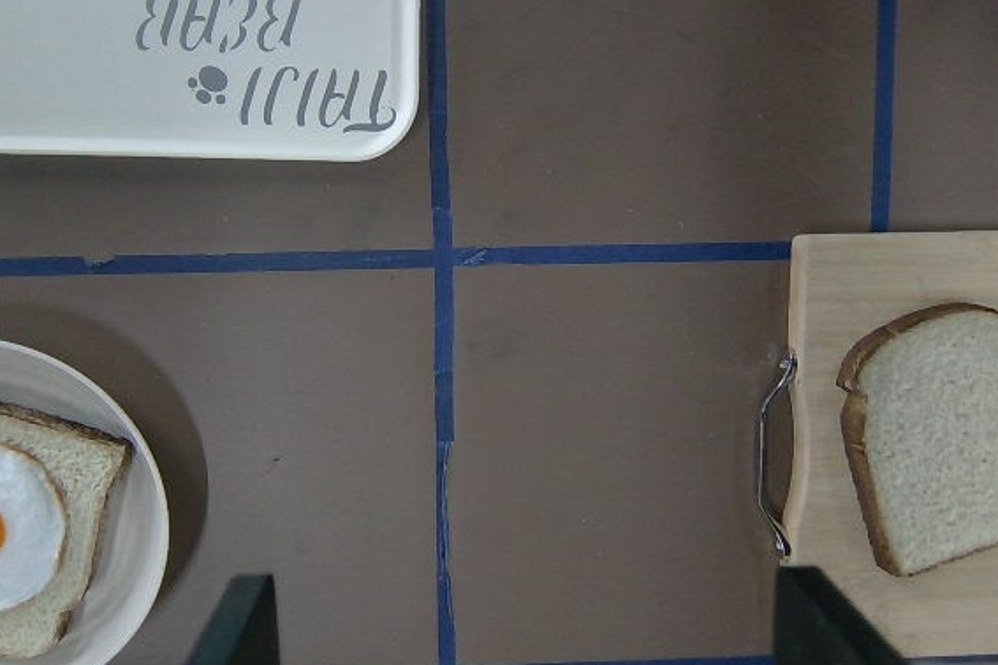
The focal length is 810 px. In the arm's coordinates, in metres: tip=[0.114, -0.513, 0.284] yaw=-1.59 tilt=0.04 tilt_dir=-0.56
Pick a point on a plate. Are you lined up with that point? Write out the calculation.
Plate: at (4, 372)
Spot straight below the gripper: (472, 370)
Gap right in the image ≈ -0.245 m
Gap up in the image ≈ 0.006 m
Image right, in the arm's axes = (cos(yaw), sin(yaw)) = (cos(-1.59), sin(-1.59)) = (-0.019, -1.000)
Image up, in the arm's axes = (-sin(yaw), cos(yaw)) = (1.000, -0.019)
Move = gap right × image right + gap up × image up = -0.245 × (-0.019, -1.000) + 0.006 × (1.000, -0.019) = (0.011, 0.245) m
Target = tip + move = (0.114, -0.513) + (0.011, 0.245) = (0.125, -0.268) m
Length of the move = √(0.011² + 0.245²) = 0.245 m
Lined up (within 0.02 m)? 0.245 ≥ 0.02, so no
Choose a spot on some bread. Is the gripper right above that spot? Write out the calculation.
Bread: at (931, 382)
Spot straight below the gripper: (472, 370)
Gap right in the image ≈ 0.241 m
Gap up in the image ≈ -0.008 m
Image right, in the arm's axes = (cos(yaw), sin(yaw)) = (cos(-1.59), sin(-1.59)) = (-0.019, -1.000)
Image up, in the arm's axes = (-sin(yaw), cos(yaw)) = (1.000, -0.019)
Move = gap right × image right + gap up × image up = 0.241 × (-0.019, -1.000) + (-0.008) × (1.000, -0.019) = (-0.013, -0.241) m
Target = tip + move = (0.114, -0.513) + (-0.013, -0.241) = (0.101, -0.754) m
Length of the move = √((-0.013)² + (-0.241)²) = 0.241 m
Lined up (within 0.02 m)? 0.241 ≥ 0.02, so no
